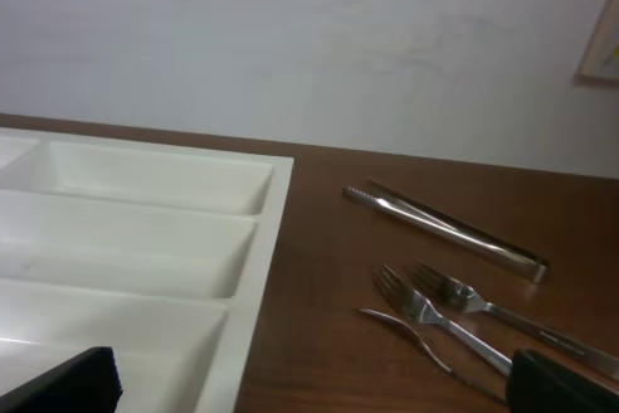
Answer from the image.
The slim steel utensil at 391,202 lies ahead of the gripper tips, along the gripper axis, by 0.367 meters.
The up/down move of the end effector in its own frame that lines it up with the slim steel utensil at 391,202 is 0.107 meters down.
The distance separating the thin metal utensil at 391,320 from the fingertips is 0.242 meters.
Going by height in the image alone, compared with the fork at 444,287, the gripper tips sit lower.
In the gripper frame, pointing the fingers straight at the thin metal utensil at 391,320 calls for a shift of 0.065 meters right and 0.136 meters down.
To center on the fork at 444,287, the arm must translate right.
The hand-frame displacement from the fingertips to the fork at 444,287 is 0.116 meters right, 0.129 meters down and 0.224 meters forward.
